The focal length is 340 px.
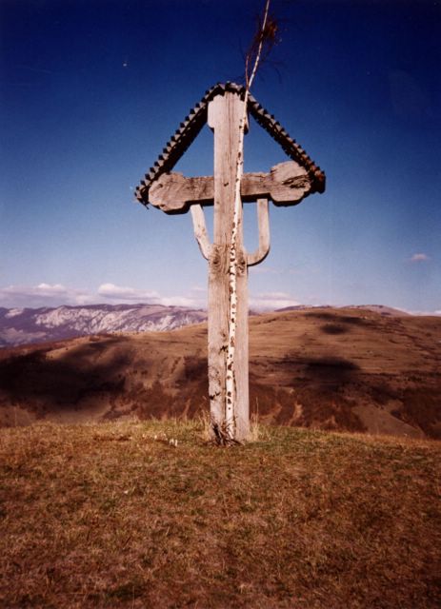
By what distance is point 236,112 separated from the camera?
5.61 m

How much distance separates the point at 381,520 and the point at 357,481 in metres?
0.73

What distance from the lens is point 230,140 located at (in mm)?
5598

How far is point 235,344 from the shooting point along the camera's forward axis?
16.9 feet

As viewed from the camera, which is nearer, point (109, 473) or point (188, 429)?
point (109, 473)

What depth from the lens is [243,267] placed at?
17.1 feet

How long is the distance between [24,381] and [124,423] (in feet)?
24.9

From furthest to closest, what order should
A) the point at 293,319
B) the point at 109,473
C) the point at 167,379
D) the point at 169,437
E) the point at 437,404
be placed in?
the point at 293,319 → the point at 167,379 → the point at 437,404 → the point at 169,437 → the point at 109,473

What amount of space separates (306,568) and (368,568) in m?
0.37

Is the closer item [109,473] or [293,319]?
[109,473]

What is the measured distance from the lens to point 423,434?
7.59 metres

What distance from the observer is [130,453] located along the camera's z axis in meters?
4.13

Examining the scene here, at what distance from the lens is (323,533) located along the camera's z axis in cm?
241

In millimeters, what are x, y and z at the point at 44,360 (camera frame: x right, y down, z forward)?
(-7268, 2298, 13906)

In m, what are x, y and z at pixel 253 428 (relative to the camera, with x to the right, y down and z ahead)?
(0.53, 1.97, 5.34)

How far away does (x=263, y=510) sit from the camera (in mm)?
2740

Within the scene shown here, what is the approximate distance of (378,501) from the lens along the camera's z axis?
113 inches

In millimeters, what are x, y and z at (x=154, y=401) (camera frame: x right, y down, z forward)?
(-2135, 3141, 10953)

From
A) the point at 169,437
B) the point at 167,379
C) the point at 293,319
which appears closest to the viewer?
the point at 169,437

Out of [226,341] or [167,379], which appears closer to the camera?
[226,341]

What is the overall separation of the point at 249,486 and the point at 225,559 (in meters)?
1.10

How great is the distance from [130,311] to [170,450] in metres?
76.9

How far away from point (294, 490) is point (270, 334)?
16311mm
